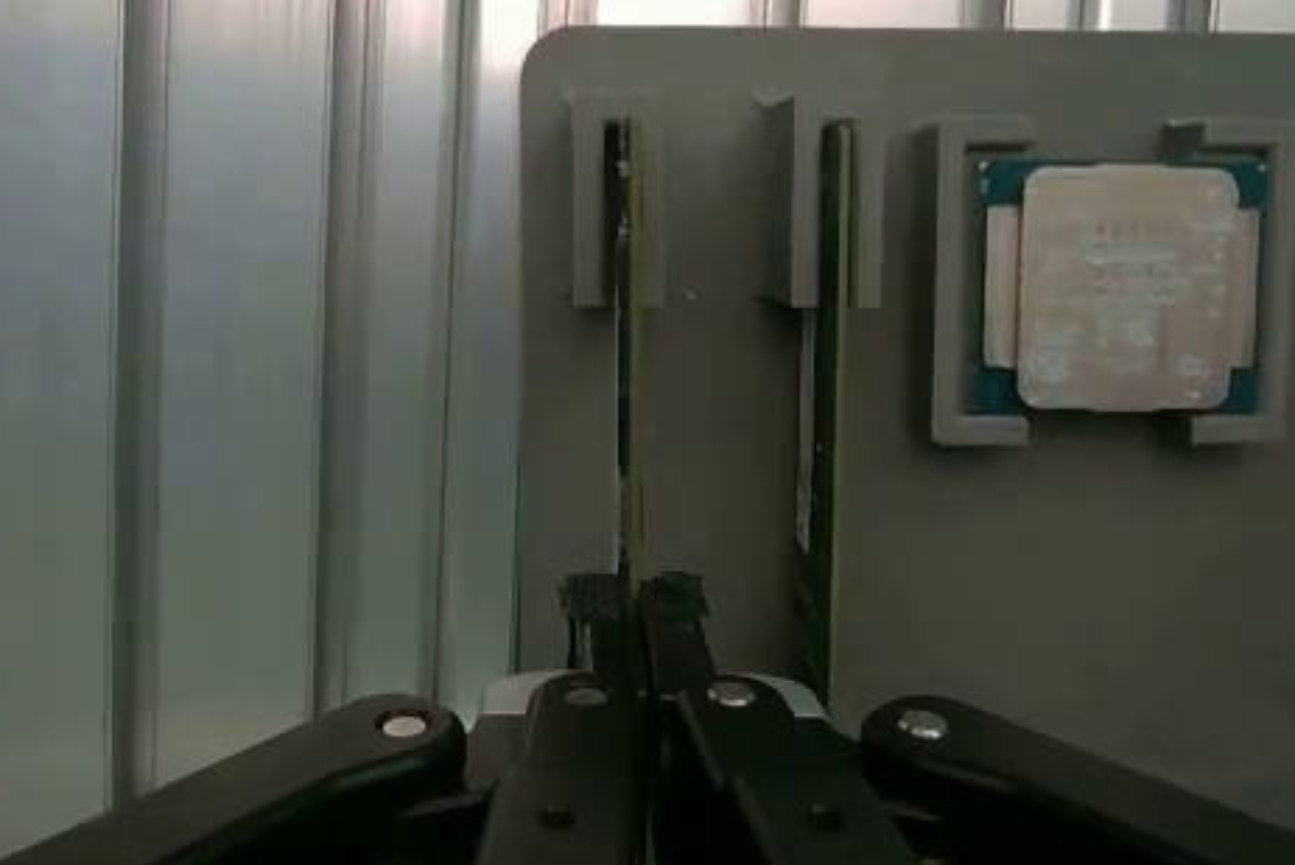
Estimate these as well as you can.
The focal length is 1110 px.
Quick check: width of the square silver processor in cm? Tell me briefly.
My estimate is 4.8 cm.

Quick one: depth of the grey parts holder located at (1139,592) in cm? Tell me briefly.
20.8 cm or so.

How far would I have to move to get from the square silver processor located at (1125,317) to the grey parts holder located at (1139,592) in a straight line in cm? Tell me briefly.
It's about 5.6 cm.

